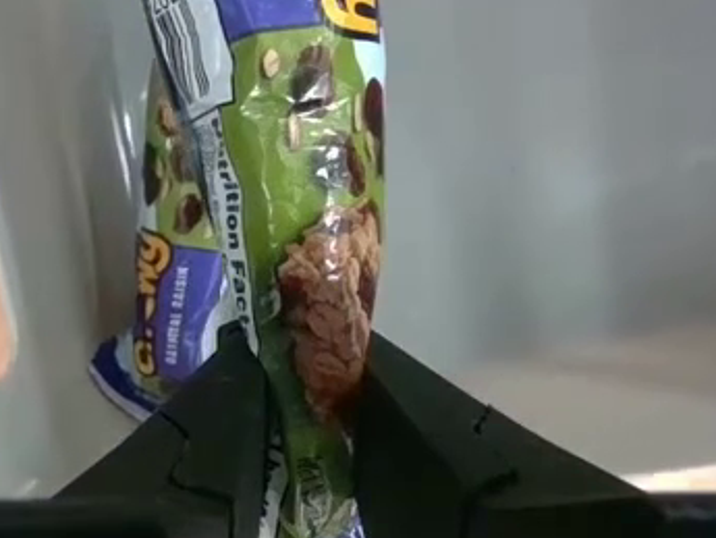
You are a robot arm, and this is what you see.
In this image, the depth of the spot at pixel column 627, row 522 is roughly 4.2 cm.
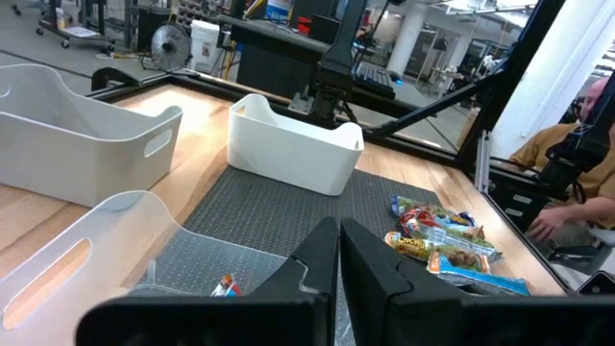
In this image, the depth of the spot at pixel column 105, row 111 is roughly 38.9 cm.
